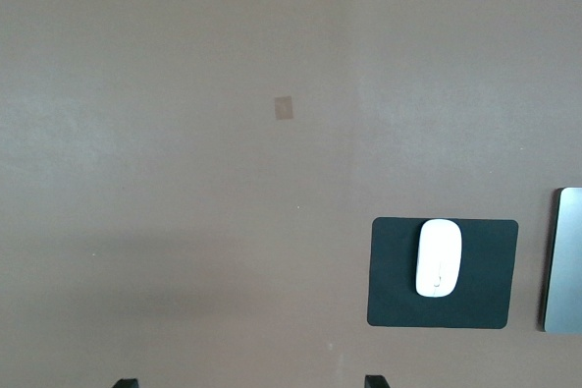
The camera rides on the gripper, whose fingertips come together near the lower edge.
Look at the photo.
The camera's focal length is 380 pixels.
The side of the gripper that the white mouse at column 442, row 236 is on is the right.
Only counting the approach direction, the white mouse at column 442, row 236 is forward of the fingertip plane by 0.37 metres.
